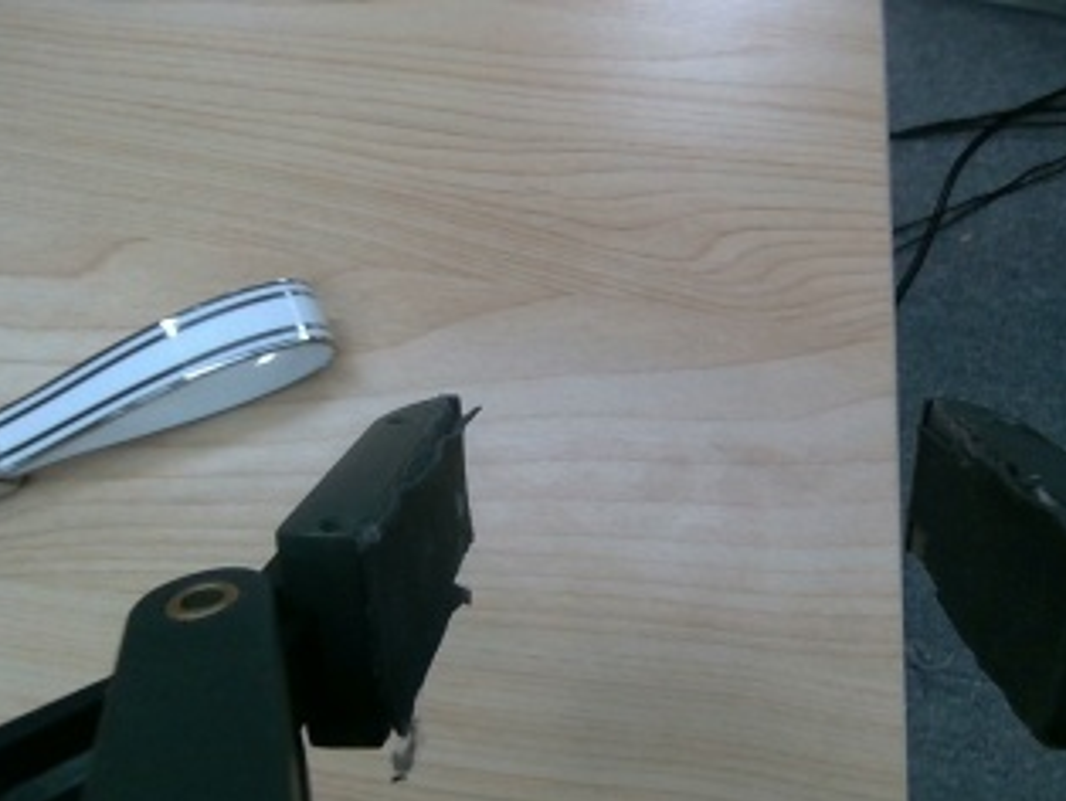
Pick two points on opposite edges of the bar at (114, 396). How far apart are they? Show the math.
Actual size ≈ 1.9 cm
Edges: (99, 353), (129, 439)
Size in pixels = √((129 - 99)² + (439 - 353)²) = 91 px
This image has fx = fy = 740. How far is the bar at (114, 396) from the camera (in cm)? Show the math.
Distance = focal length · actual size / size in pixels = 740 · 1.9 / 91 = 15.5 cm
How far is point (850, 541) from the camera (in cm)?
17.6
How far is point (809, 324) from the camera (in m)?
0.195
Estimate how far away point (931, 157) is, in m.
1.079
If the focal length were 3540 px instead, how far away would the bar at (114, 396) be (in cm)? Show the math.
Distance = focal length · actual size / size in pixels = 3540 · 1.9 / 91 = 73.9 cm
